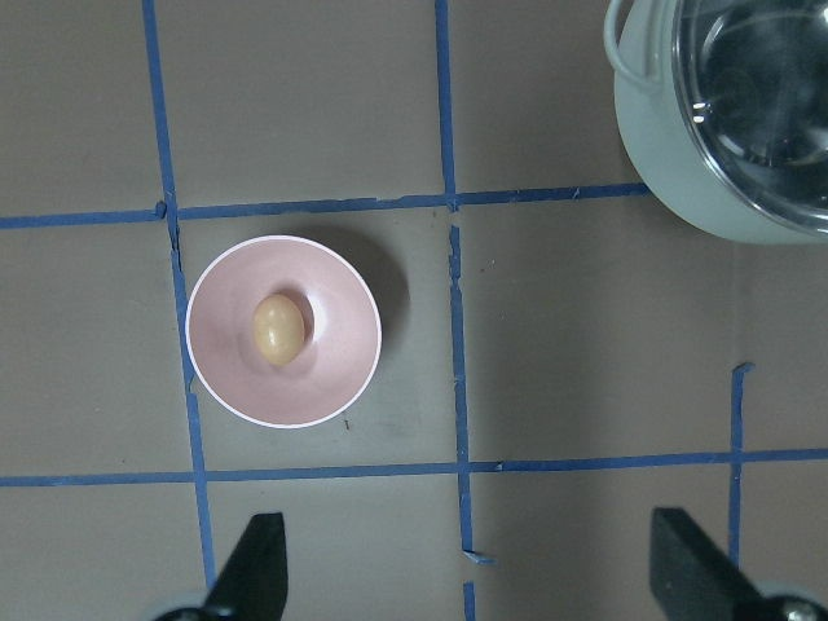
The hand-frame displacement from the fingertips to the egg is 12.7 cm left, 1.7 cm up and 32.4 cm forward.
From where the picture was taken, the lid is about 43.2 cm away.
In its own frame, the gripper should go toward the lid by 22.4 cm right and 21.0 cm up.
